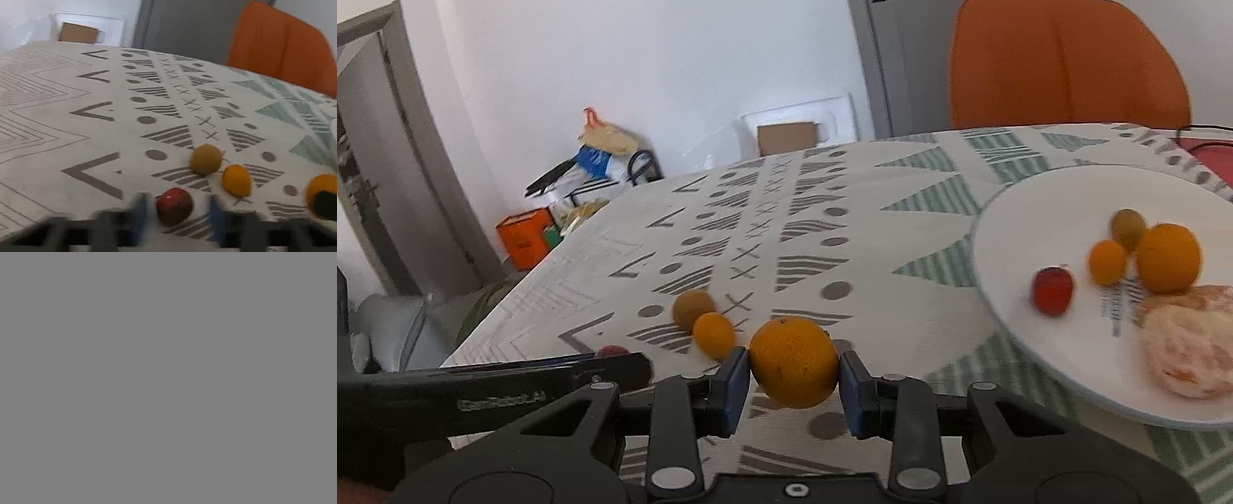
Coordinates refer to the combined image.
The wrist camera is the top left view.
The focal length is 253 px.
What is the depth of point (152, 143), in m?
0.218
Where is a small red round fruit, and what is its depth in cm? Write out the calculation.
Pixel: (174, 206)
Endpoints: (157, 215), (191, 197)
Apparent span = √((191 − 157)² + (215 − 197)²) = 38 px
Physical span ≈ 2.5 cm
Depth = focal length × physical span / apparent span = 253 × 2.5 / 38 = 16.6 cm
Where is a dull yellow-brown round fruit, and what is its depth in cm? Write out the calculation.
Pixel: (206, 159)
Endpoints: (200, 175), (212, 145)
Apparent span = √((212 − 200)² + (175 − 145)²) = 32 px
Physical span ≈ 2.7 cm
Depth = focal length × physical span / apparent span = 253 × 2.7 / 32 = 21.3 cm
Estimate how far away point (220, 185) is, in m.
0.207
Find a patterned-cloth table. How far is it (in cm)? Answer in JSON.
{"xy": [12, 134], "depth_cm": 17.8}
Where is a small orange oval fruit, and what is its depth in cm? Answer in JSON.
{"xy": [237, 180], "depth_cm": 19.5}
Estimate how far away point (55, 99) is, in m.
0.237
